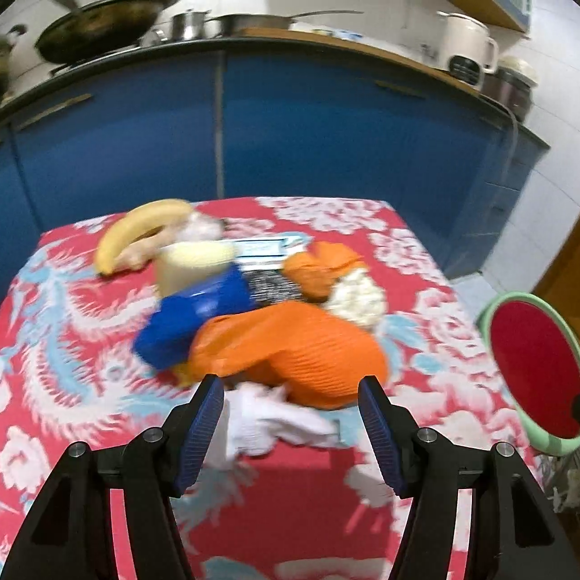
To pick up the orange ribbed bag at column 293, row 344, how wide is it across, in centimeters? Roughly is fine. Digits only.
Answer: 5
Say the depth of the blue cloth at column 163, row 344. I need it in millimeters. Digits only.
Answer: 140
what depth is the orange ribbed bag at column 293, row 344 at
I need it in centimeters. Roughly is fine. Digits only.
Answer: 14
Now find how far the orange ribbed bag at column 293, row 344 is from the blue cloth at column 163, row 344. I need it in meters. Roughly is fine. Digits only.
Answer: 0.07
